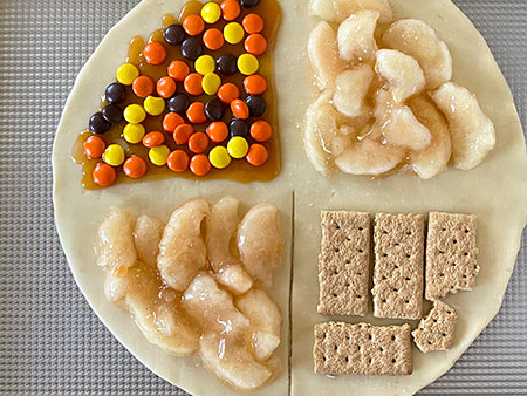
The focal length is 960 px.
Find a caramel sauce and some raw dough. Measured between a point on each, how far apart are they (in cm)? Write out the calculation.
Caramel sauce: pixel (156, 121), depth ≈ 57.2 cm
Raw dough: pixel (306, 184), depth ≈ 56.8 cm
Gap across the image ≈ 9.7 cm
Depth gap = 57.2 - 56.8 = 0.4 cm
Total distance = sqrt(gap across the image^2 + depth gap^2) = sqrt(9.7^2 + 0.4^2) = 9.7 cm
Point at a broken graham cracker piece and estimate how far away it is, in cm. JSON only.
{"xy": [344, 264], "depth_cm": 56.1}
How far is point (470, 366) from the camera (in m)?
0.57
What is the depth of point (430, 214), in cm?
56.2
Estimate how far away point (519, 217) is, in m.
0.57
